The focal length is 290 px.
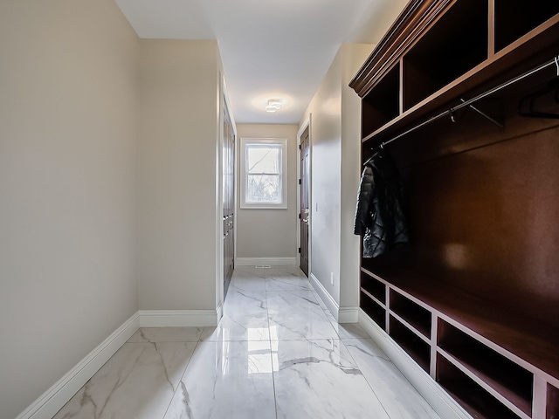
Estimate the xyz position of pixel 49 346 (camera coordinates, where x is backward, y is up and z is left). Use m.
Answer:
(-1.41, -0.67, 1.12)

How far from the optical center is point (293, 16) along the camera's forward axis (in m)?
2.14

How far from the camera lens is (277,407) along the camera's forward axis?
4.84ft

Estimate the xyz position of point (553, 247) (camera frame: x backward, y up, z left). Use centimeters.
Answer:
(-121, -16, -115)

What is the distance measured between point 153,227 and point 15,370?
134cm

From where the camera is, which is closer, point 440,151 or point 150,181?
point 440,151

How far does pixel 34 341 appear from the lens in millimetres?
1309

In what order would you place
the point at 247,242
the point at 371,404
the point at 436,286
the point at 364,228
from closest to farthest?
the point at 371,404
the point at 436,286
the point at 364,228
the point at 247,242

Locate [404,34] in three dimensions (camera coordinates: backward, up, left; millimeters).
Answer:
(-1603, 972, -695)

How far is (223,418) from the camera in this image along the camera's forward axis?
1394 millimetres

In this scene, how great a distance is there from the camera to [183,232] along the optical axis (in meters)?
2.46

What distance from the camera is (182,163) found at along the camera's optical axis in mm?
2447

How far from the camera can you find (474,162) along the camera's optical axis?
1620mm

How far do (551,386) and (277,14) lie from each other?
8.15ft

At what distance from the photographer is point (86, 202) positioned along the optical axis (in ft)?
5.59

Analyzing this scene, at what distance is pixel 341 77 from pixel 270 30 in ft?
2.32

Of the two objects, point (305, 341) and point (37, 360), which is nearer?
point (37, 360)

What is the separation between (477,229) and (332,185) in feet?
4.48

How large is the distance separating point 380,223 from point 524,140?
3.05 ft

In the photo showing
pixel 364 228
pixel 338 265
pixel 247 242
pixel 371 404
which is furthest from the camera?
pixel 247 242

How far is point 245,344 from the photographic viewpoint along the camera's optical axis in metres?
2.16

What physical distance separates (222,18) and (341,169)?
4.90 ft
